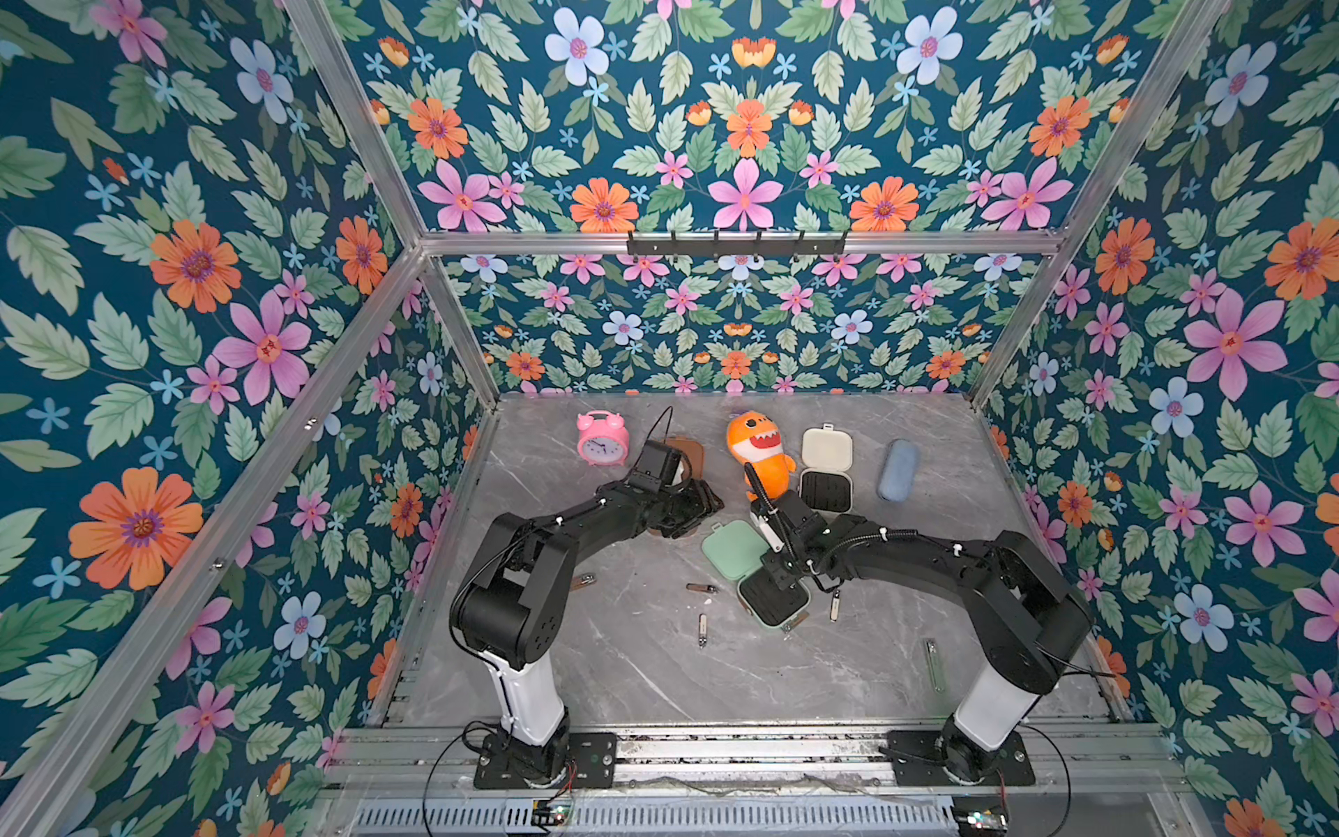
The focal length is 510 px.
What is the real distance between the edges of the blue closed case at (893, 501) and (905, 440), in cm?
16.5
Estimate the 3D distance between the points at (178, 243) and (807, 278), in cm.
91.2
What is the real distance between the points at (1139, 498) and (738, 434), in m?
0.680
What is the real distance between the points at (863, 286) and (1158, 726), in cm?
88.6
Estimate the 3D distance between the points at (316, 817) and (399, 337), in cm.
74.8
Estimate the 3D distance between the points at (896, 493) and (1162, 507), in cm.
40.4
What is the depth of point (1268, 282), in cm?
62.4
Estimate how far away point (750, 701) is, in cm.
81.3
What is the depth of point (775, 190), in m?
0.889
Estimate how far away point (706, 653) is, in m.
0.858
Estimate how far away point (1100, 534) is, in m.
0.904
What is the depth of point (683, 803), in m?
0.721
